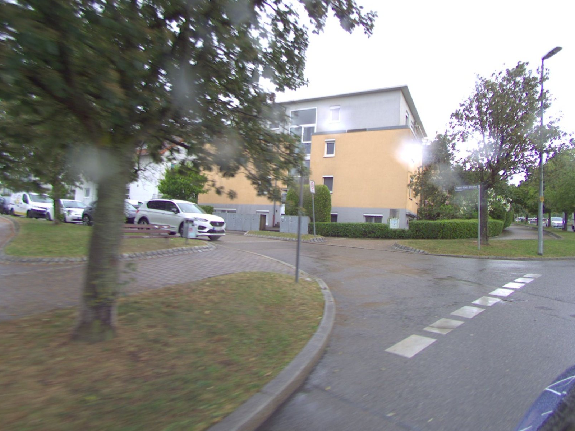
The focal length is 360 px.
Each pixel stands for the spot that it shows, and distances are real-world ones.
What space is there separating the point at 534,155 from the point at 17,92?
19.4 meters

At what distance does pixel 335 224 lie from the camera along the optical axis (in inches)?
867

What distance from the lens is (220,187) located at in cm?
550

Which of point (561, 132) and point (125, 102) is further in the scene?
point (561, 132)

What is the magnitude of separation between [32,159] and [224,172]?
235 centimetres

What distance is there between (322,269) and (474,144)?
41.1ft

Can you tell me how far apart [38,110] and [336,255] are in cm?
933

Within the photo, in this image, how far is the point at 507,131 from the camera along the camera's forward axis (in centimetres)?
1513

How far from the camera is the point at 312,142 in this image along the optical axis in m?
28.1

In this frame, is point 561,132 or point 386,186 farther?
point 386,186

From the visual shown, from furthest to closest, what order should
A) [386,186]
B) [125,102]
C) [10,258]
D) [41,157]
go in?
[386,186], [10,258], [41,157], [125,102]

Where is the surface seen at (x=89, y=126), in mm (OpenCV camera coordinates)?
(-2519, -1086, 4406)

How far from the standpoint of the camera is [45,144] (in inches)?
178

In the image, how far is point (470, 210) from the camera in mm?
25294

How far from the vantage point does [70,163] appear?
1173 centimetres

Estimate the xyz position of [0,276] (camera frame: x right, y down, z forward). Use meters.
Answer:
(-5.43, 1.10, 6.50)

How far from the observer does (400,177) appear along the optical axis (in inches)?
984

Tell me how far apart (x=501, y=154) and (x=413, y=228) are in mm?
8173

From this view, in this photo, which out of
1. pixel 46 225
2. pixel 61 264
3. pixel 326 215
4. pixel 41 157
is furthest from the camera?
pixel 326 215

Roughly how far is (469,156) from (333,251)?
867 cm

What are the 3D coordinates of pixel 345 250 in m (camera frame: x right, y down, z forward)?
(2.19, 1.27, 13.70)

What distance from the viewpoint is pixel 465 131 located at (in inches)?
573

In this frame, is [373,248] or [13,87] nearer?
[13,87]
